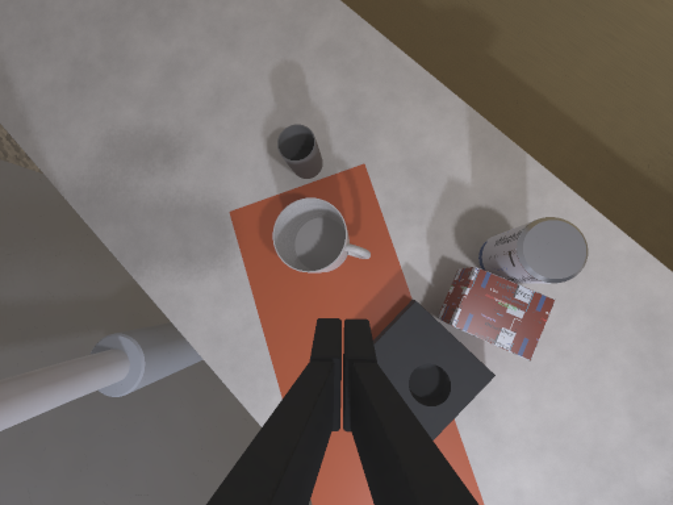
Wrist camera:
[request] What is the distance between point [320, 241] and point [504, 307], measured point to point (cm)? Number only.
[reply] 24.7
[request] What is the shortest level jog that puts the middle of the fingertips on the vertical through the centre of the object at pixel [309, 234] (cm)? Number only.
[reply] 10.0
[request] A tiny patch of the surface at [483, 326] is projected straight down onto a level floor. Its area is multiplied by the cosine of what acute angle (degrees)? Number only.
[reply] 0
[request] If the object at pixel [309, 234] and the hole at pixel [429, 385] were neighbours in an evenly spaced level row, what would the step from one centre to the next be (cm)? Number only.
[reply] 23.0
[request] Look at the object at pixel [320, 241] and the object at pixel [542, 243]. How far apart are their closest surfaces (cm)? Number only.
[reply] 14.5
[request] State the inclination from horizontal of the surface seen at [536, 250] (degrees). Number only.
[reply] 0
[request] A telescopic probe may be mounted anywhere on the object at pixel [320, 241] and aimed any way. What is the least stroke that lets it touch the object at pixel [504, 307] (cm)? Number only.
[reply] 11.5
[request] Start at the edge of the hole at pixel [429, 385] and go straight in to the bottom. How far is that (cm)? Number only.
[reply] 2.9
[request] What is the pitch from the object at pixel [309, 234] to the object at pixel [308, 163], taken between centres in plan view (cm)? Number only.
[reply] 12.5
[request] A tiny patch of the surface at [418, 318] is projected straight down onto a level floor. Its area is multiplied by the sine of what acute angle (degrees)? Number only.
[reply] 90
